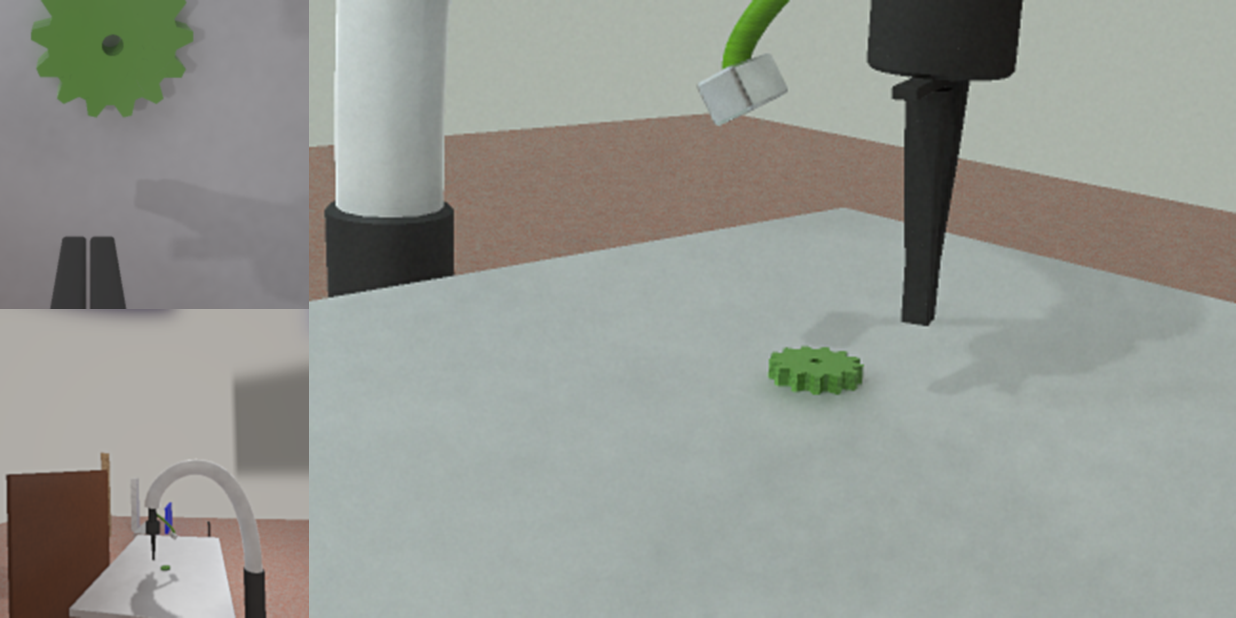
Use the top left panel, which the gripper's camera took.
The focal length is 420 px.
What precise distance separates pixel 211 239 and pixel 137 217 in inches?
1.46

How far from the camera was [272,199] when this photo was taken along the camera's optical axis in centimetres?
18.7

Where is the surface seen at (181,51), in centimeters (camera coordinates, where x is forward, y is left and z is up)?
(14.5, -0.9, 3.5)

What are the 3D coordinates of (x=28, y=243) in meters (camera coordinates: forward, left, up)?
(0.179, 0.056, -0.039)

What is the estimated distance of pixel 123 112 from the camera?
14.3cm

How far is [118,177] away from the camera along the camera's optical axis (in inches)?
6.64

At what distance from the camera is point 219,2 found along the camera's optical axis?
139mm

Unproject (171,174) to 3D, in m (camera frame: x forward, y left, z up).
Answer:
(0.172, -0.007, -0.008)

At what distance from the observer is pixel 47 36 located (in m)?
0.12

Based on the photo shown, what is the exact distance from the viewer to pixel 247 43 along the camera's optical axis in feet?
0.49

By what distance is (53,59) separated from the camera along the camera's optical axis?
0.13m

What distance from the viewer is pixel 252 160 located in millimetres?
174

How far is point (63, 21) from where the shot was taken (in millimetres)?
124
